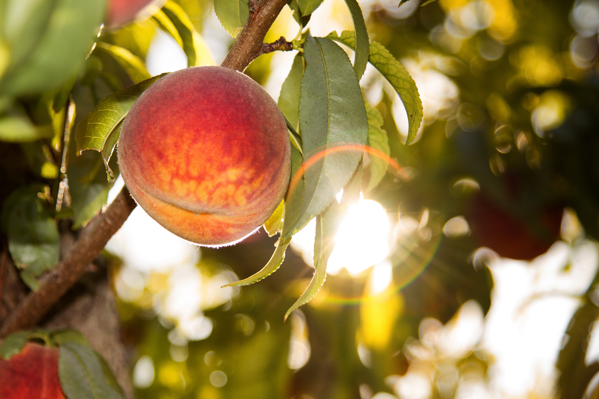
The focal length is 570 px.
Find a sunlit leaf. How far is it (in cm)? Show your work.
Pixel: (328, 126)
Edges: (319, 214), (333, 43)
Size in pixels = √((333 − 319)² + (214 − 43)²) = 172 px
Physical size ≈ 7.0 cm
Depth = focal length × physical size / size in pixels = 570 × 7.0 / 172 = 23.2 cm
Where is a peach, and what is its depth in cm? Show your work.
Pixel: (206, 154)
Edges: (170, 73), (242, 237)
Size in pixels = √((242 − 170)² + (237 − 73)²) = 179 px
Physical size ≈ 7.2 cm
Depth = focal length × physical size / size in pixels = 570 × 7.2 / 179 = 22.9 cm
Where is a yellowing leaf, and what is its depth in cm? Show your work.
Pixel: (392, 77)
Edges: (350, 30), (421, 121)
Size in pixels = √((421 − 350)² + (121 − 30)²) = 115 px
Physical size ≈ 5.3 cm
Depth = focal length × physical size / size in pixels = 570 × 5.3 / 115 = 26.3 cm
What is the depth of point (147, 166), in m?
0.229
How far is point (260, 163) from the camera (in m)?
0.227
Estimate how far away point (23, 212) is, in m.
0.350
